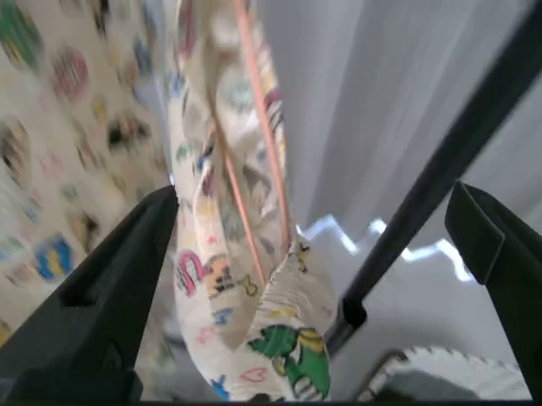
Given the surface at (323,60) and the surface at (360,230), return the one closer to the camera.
The surface at (323,60)
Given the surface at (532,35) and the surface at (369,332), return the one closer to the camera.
The surface at (532,35)
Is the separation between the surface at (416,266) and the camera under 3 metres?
Yes
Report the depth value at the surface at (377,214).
Roughly 1.165 metres
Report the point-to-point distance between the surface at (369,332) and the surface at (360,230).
Roughly 0.336 metres
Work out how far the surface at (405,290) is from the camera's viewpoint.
Roughly 1.168 metres
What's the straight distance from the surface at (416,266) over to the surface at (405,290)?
Roughly 0.099 metres
